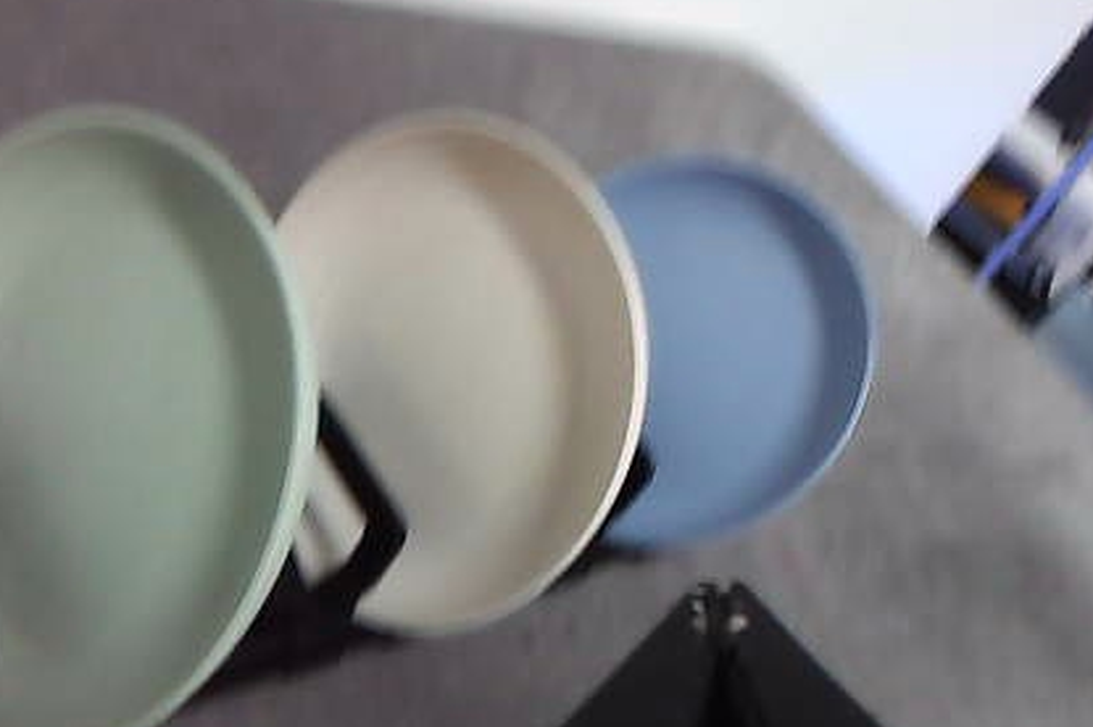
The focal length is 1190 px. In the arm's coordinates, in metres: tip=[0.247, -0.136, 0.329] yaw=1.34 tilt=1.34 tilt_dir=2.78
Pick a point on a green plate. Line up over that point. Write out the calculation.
Green plate: pixel (85, 356)
Where the gripper would land: below the image
Error right in the image ≈ -0.123 m
Error up in the image ≈ 0.237 m
Image right, in the arm's axes = (cos(yaw), sin(yaw)) = (cos(1.34), sin(1.34)) = (0.229, 0.973)
Image up, in the arm's axes = (-sin(yaw), cos(yaw)) = (-0.973, 0.229)
Move = error right · image right + error up · image up = -0.123 · (0.229, 0.973) + 0.237 · (-0.973, 0.229) = (-0.259, -0.065) m
Target = tip + move = (0.247, -0.136) + (-0.259, -0.065) = (-0.012, -0.201) m
Distance to move = √((-0.259)² + (-0.065)²) = 0.267 m
Lined up to begin with (within 0.02 m)? 0.267 ≥ 0.02, so no
